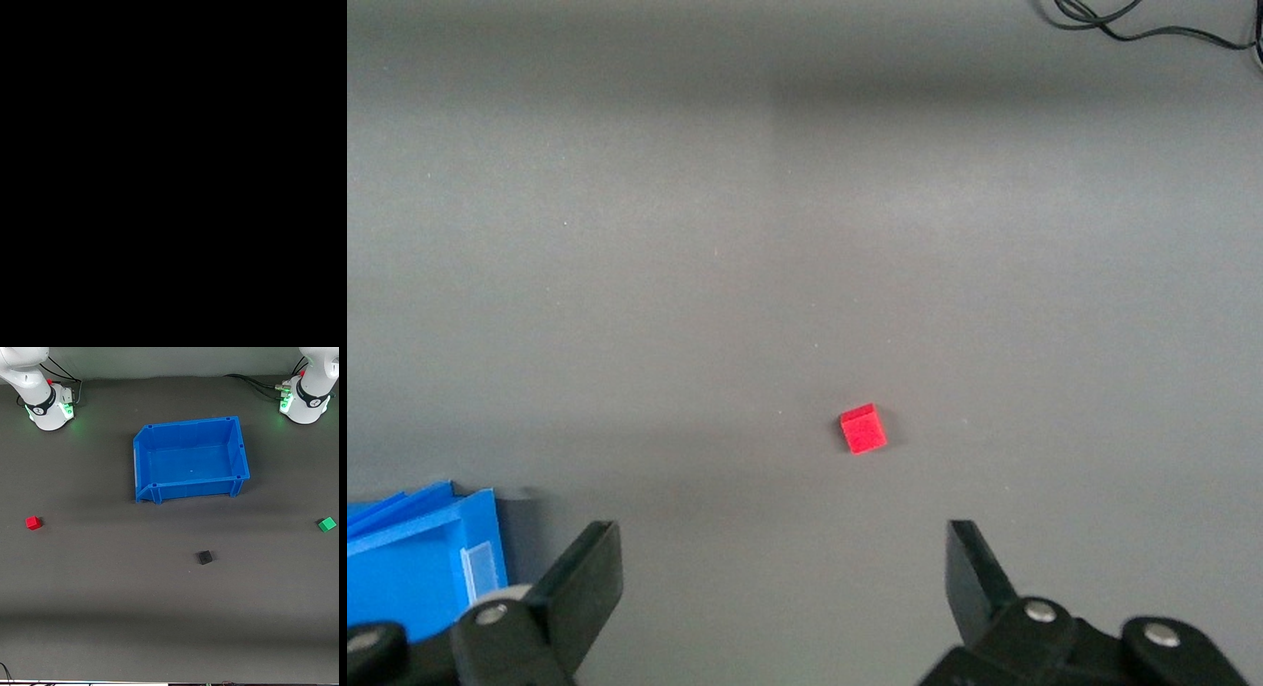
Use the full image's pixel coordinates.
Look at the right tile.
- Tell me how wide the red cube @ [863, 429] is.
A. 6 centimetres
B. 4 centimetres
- B
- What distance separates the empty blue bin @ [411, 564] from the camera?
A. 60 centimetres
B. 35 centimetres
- A
